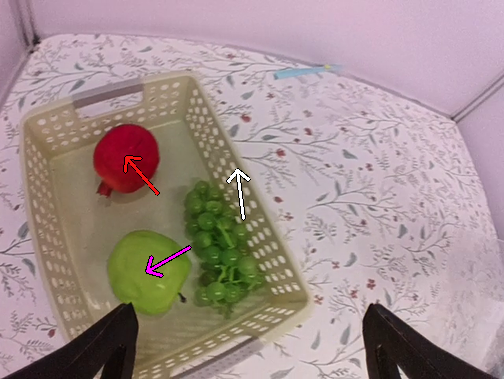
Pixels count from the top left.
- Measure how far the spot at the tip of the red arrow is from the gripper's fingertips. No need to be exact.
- Something like 208 mm.
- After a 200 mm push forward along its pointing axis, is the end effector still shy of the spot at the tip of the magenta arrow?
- no
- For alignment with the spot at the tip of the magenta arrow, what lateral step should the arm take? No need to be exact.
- 85 mm to the left or so.
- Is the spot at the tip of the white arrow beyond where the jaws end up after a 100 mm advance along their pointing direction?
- yes
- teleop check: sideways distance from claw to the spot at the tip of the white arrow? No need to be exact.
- Roughly 13 mm to the left for the spot at the tip of the white arrow.
